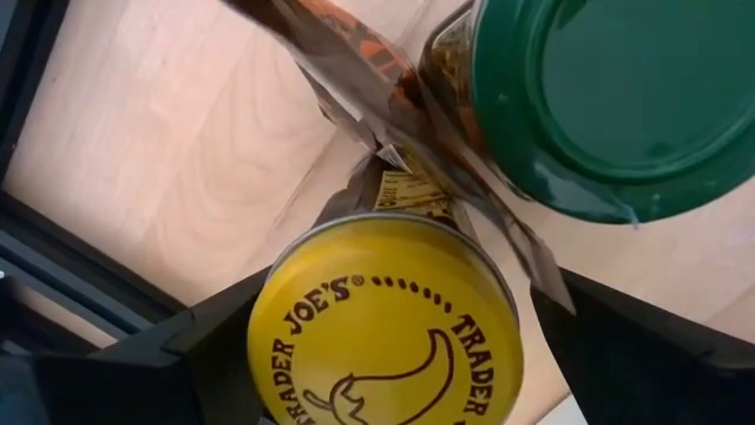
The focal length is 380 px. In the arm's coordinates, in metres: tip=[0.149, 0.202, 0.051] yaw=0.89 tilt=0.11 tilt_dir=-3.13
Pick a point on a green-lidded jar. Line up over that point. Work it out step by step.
Green-lidded jar: at (602, 86)
Spot straight below the gripper: (416, 283)
Gap right in the picture ≈ 0.022 m
Gap up in the picture ≈ 0.050 m
Picture right, in the arm's axes = (cos(yaw), sin(yaw)) = (cos(0.89), sin(0.89)) = (0.629, 0.777)
Picture up, in the arm's axes = (-sin(yaw), cos(yaw)) = (-0.777, 0.629)
Move = gap right · picture right + gap up · picture up = 0.022 · (0.629, 0.777) + 0.050 · (-0.777, 0.629) = (-0.025, 0.049) m
Target = tip + move = (0.149, 0.202) + (-0.025, 0.049) = (0.124, 0.251) m
Length of the move = √((-0.025)² + 0.049²) = 0.055 m
Lined up before moving (within 0.02 m)? 0.055 ≥ 0.02, so no
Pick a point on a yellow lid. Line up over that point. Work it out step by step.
Yellow lid: at (383, 342)
Spot straight below the gripper: (416, 283)
Gap right in the picture ≈ -0.006 m
Gap up in the picture ≈ 0.012 m (measured parallel to the ground, though from here the point appears below the landing spot)
Picture right, in the arm's axes = (cos(yaw), sin(yaw)) = (cos(0.89), sin(0.89)) = (0.629, 0.777)
Picture up, in the arm's axes = (-sin(yaw), cos(yaw)) = (-0.777, 0.629)
Move = gap right · picture right + gap up · picture up = -0.006 · (0.629, 0.777) + 0.012 · (-0.777, 0.629) = (-0.013, 0.003) m
Target = tip + move = (0.149, 0.202) + (-0.013, 0.003) = (0.136, 0.205) m
Length of the move = √((-0.013)² + 0.003²) = 0.013 m
Lined up before moving (within 0.02 m)? 0.013 < 0.02, so yes
